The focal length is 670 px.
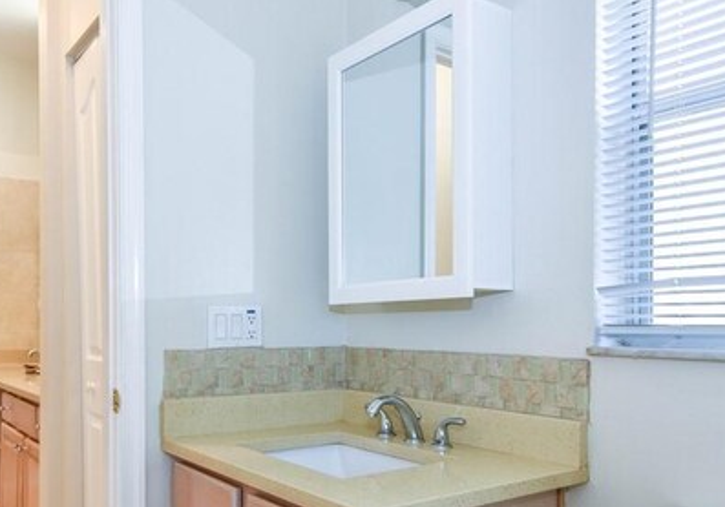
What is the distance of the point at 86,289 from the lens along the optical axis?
2.24 m

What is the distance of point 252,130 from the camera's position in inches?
74.3

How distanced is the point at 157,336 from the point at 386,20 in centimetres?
108

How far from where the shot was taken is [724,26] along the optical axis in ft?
4.00

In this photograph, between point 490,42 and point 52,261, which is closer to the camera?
point 490,42

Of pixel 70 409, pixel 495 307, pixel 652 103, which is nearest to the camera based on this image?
pixel 652 103

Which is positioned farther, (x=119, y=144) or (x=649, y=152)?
(x=119, y=144)

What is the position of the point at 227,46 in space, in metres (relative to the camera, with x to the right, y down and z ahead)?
(-0.37, -0.56, 1.86)

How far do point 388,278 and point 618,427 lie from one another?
0.64 meters

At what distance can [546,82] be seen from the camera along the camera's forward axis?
4.87ft

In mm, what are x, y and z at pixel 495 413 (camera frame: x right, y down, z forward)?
(306, 368, 1533)

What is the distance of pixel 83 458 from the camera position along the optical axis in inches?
88.1

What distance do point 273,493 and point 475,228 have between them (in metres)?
0.68

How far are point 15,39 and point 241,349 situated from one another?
3326 millimetres

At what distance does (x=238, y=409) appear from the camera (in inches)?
70.1

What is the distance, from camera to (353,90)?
1.83 m

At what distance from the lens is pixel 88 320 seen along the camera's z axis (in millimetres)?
2210

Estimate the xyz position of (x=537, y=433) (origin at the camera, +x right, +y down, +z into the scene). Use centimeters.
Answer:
(38, 39, 143)

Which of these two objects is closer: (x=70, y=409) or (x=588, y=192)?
(x=588, y=192)

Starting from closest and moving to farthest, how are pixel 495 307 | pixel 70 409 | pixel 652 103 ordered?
pixel 652 103 → pixel 495 307 → pixel 70 409

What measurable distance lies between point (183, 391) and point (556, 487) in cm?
94

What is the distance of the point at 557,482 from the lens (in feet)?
4.29

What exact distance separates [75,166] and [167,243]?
0.80 m
